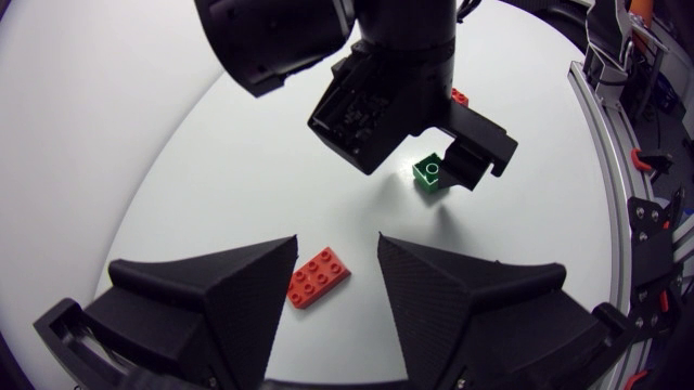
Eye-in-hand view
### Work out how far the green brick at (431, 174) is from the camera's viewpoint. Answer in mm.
Maybe 241 mm.

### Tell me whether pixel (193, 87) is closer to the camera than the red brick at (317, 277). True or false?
false

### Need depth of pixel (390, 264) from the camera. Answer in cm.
It's about 9.8 cm away.

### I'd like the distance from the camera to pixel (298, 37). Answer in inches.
Close to 3.2 in.

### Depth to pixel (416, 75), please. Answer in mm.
Roughly 115 mm from the viewpoint.

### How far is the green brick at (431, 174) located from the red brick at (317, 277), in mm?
Somewhere around 152 mm.

